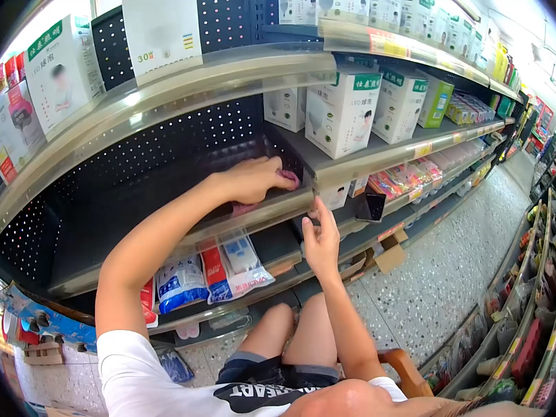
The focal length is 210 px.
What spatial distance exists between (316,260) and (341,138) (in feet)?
0.741

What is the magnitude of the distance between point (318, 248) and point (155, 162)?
18.51 inches

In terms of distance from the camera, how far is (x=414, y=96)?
340 mm

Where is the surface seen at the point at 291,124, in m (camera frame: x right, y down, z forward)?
(0.029, -0.192, 0.460)

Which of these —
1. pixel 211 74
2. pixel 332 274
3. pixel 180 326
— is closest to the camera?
pixel 211 74

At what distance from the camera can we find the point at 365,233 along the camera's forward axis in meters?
0.873

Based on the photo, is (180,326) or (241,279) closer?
(241,279)

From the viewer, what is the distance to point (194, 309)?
68.6 centimetres

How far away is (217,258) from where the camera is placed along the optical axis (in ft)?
1.784

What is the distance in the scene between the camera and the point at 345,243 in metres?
0.886

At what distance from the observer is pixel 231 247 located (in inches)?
22.54

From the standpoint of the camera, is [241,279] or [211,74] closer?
[211,74]

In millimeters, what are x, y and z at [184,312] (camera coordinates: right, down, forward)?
(-348, 378, 664)

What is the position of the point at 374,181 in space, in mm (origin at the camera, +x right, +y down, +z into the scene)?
(329, -94, 678)

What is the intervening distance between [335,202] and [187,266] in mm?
445

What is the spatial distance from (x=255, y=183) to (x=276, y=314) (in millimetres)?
573

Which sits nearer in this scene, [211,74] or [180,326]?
[211,74]

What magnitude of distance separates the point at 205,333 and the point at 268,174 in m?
0.965

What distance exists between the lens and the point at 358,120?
1.129ft

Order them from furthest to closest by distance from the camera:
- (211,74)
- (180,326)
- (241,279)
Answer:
(180,326) > (241,279) > (211,74)

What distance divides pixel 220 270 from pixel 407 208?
922 mm

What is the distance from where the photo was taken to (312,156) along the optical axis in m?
0.415

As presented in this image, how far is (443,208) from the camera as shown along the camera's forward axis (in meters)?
1.344
